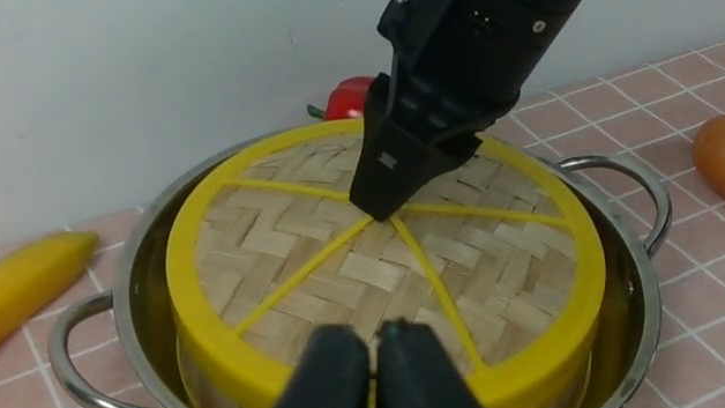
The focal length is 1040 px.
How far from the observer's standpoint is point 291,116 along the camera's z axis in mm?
703

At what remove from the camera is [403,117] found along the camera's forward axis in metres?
0.442

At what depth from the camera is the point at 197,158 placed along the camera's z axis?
683 mm

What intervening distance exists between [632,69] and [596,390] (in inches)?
15.36

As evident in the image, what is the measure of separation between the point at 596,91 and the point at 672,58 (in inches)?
3.75

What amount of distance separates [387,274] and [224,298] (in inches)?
2.94

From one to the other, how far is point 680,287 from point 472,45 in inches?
10.88

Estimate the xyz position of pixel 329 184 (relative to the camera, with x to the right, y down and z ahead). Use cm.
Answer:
(-1.7, -1.0, 52.7)

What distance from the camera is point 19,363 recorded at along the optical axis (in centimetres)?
55.8

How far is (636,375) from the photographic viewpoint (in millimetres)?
491

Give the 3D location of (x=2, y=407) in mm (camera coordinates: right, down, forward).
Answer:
(-182, 103, 536)

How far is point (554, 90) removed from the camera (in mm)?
793

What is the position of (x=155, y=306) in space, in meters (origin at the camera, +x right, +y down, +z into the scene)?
(-0.101, 0.050, 0.512)

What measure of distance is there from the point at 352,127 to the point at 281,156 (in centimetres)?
4.7

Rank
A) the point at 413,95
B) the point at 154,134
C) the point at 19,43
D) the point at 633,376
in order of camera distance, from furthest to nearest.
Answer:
the point at 154,134 > the point at 19,43 > the point at 633,376 > the point at 413,95

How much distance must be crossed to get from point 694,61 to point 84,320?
52.4 cm

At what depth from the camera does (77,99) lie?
2.018ft

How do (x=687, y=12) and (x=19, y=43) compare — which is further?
(x=687, y=12)

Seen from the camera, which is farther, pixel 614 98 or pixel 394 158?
pixel 614 98

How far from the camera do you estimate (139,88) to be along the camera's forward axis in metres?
0.630

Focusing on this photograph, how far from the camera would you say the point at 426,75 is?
42.9 cm

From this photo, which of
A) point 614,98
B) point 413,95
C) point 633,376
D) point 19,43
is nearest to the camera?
point 413,95

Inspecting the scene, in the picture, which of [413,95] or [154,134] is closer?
[413,95]
